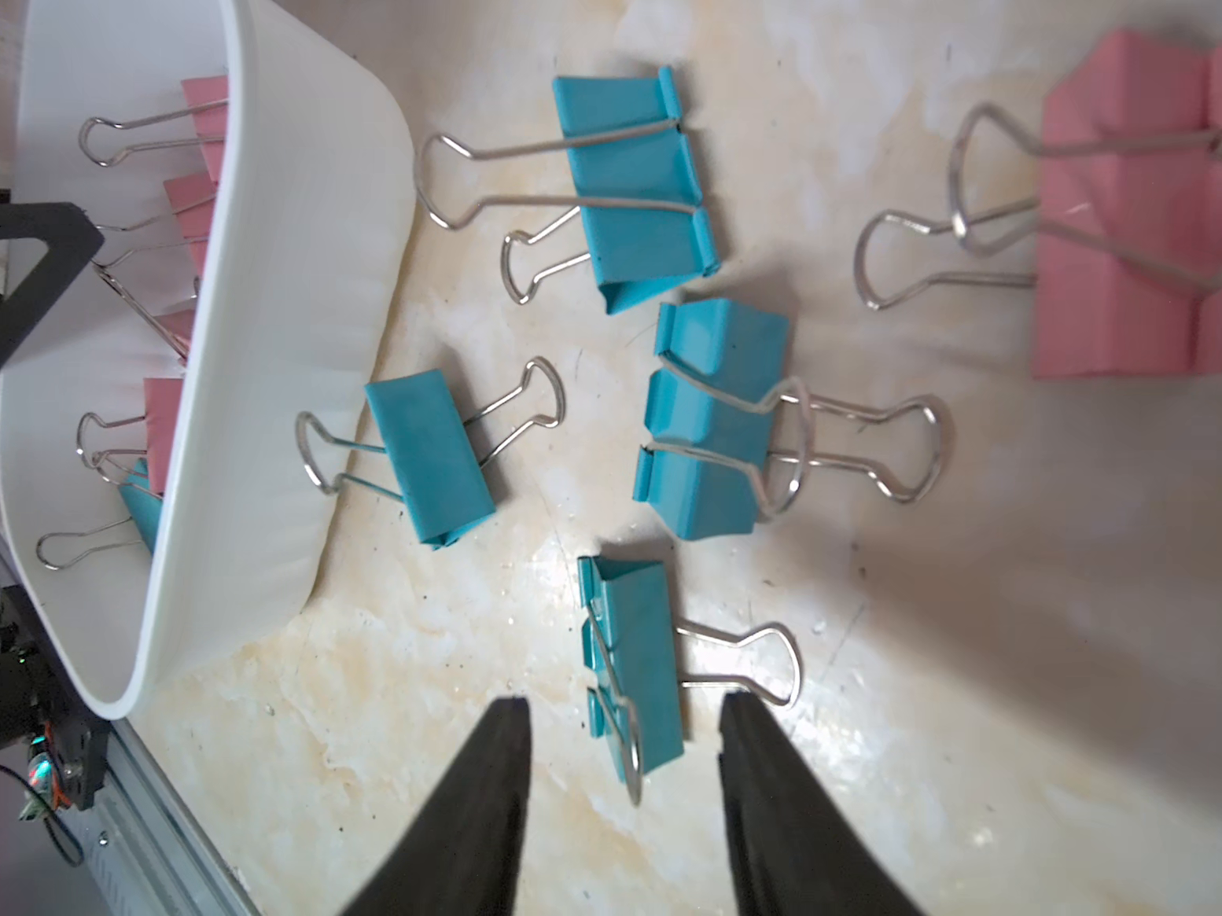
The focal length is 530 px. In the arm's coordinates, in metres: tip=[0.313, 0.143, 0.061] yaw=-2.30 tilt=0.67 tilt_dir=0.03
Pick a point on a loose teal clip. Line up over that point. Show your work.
Loose teal clip: at (634, 659)
Going straight down, the gripper lands at: (717, 640)
Gap right in the image ≈ -0.018 m
Gap up in the image ≈ -0.003 m
Image right, in the arm's axes = (cos(yaw), sin(yaw)) = (cos(-2.30), sin(-2.30)) = (-0.666, -0.746)
Image up, in the arm's axes = (-sin(yaw), cos(yaw)) = (0.746, -0.666)
Move = gap right × image right + gap up × image up = -0.018 × (-0.666, -0.746) + (-0.003) × (0.746, -0.666) = (0.010, 0.015) m
New position = tip + move = (0.313, 0.143) + (0.010, 0.015) = (0.323, 0.158) m
Length of the move = √(0.010² + 0.015²) = 0.018 m
Lined up before the move (within 0.02 m)? 0.018 < 0.02, so yes
